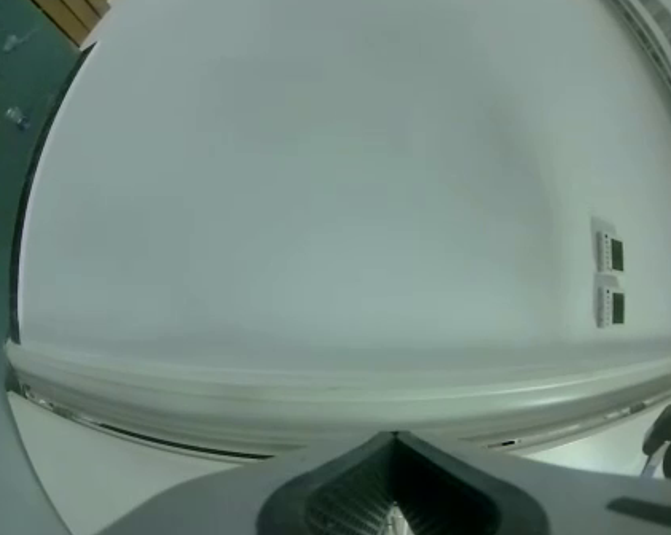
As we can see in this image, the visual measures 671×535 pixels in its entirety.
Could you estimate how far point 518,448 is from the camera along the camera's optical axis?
239mm

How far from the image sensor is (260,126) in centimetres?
36.7

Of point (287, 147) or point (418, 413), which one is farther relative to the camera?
point (287, 147)

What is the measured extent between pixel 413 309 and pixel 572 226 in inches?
13.32

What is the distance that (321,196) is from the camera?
33.7 cm

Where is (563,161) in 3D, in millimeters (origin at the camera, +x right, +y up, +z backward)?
(410, 228, -325)

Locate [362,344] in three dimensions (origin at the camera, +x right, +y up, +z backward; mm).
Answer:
(33, -99, -298)

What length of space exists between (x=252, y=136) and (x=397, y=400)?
1.442 feet

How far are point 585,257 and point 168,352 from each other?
0.703 m

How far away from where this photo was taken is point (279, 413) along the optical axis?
0.934 ft

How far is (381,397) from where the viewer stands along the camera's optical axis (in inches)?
10.93

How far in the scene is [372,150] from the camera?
344 millimetres

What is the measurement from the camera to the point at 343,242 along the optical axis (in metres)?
0.323

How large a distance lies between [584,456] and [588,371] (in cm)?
18.9

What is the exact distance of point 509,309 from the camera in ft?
0.947

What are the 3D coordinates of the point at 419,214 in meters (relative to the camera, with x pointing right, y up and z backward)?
(0.114, 0.077, -0.322)

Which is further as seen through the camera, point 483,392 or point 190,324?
point 190,324

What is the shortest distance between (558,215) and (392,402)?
415 mm

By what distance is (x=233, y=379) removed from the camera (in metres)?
0.301

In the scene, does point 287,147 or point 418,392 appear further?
point 287,147

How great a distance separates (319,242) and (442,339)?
0.211 m
